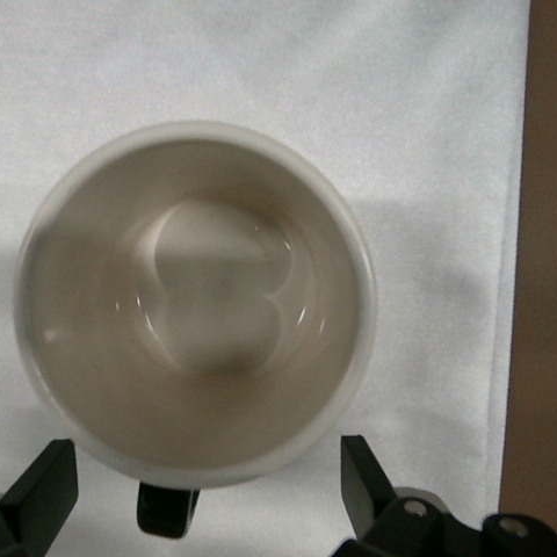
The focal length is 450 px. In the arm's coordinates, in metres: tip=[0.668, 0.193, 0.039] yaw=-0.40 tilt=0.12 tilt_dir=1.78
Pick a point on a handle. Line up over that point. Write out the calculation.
Handle: at (165, 510)
Going straight down, the gripper lands at: (218, 417)
Error right in the picture ≈ -0.012 m
Error up in the picture ≈ -0.014 m
Picture right, in the arm's axes = (cos(yaw), sin(yaw)) = (cos(-0.40), sin(-0.40)) = (0.921, -0.389)
Picture up, in the arm's axes = (-sin(yaw), cos(yaw)) = (0.389, 0.921)
Move = error right * picture right + error up * picture up = -0.012 * (0.921, -0.389) + (-0.014) * (0.389, 0.921) = (-0.016, -0.008) m
New position = tip + move = (0.668, 0.193) + (-0.016, -0.008) = (0.652, 0.185) m
Length of the move = sqrt((-0.016)^2 + (-0.008)^2) = 0.018 m
Lined up before moving (within 0.02 m)? 0.018 < 0.02, so yes
